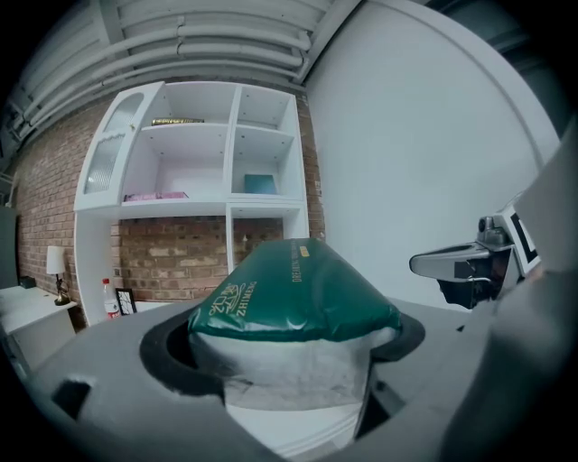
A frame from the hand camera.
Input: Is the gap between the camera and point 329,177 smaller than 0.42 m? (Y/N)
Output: N.
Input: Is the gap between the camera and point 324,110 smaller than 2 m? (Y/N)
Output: Y.
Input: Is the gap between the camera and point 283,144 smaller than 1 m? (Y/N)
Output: Y.
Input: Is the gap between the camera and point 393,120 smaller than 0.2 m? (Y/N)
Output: N.
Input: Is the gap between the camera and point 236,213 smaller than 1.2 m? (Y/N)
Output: Y.
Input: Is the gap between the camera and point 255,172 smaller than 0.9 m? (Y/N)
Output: Y.
